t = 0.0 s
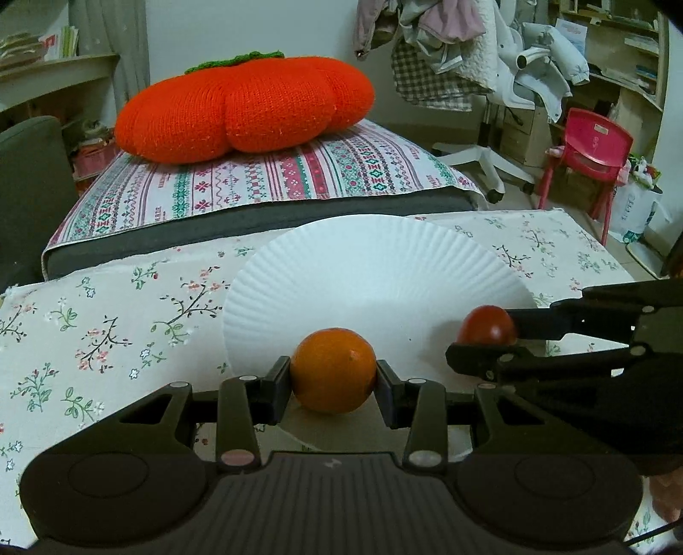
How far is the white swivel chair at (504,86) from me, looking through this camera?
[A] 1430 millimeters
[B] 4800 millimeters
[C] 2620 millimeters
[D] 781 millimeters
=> [D] 781 millimeters
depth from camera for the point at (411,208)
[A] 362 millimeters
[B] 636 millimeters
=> [A] 362 millimeters
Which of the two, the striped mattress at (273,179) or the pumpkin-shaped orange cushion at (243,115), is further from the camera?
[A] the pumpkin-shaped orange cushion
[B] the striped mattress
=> [B] the striped mattress
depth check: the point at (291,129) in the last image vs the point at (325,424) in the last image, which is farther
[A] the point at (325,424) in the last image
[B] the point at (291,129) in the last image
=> [B] the point at (291,129) in the last image
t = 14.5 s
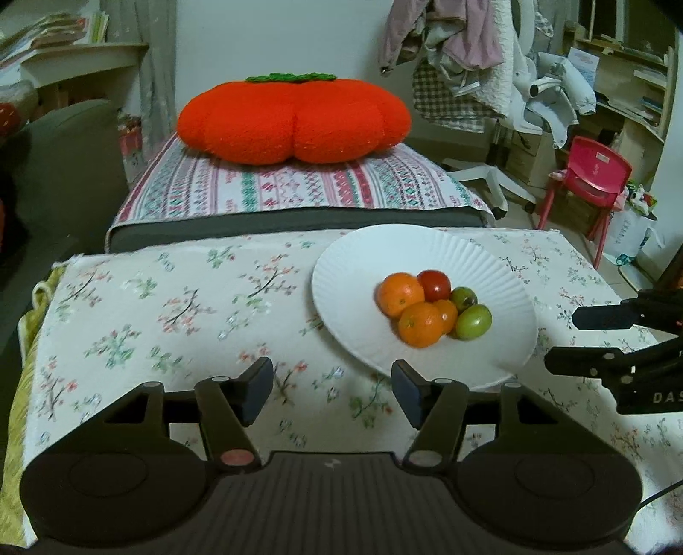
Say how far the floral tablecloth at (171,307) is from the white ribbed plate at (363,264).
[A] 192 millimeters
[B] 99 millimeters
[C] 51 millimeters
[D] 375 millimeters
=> [A] 192 millimeters
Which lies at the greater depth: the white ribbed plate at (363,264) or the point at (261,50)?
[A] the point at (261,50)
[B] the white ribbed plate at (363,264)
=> [A] the point at (261,50)
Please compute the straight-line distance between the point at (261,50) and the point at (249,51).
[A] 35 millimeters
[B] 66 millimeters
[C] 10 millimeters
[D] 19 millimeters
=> [B] 66 millimeters
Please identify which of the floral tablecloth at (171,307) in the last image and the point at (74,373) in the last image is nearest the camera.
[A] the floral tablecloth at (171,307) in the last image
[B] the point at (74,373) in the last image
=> [B] the point at (74,373) in the last image
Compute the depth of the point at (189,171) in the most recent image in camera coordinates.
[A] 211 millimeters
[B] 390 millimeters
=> [B] 390 millimeters
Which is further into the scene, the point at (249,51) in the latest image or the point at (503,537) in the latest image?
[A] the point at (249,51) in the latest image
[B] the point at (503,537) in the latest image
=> [A] the point at (249,51) in the latest image
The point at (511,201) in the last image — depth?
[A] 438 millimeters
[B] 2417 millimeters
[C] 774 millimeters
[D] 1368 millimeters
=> [D] 1368 millimeters
